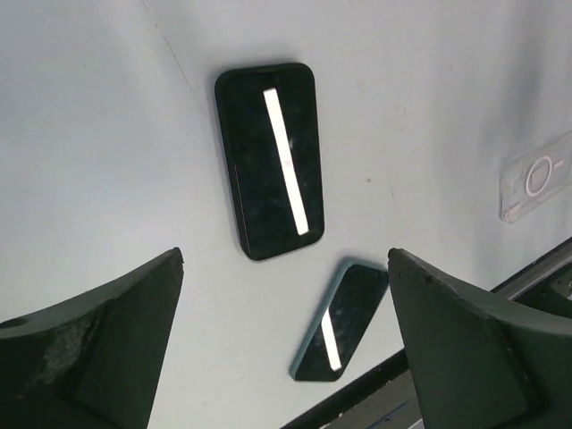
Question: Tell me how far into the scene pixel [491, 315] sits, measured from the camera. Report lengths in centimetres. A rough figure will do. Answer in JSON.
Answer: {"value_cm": 8}

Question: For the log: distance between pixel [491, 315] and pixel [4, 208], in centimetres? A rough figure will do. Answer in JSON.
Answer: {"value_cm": 26}

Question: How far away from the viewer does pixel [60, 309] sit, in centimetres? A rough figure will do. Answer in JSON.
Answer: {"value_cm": 9}

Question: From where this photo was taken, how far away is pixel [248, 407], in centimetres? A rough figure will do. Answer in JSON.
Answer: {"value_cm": 36}

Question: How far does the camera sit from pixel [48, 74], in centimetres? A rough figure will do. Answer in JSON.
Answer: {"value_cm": 20}

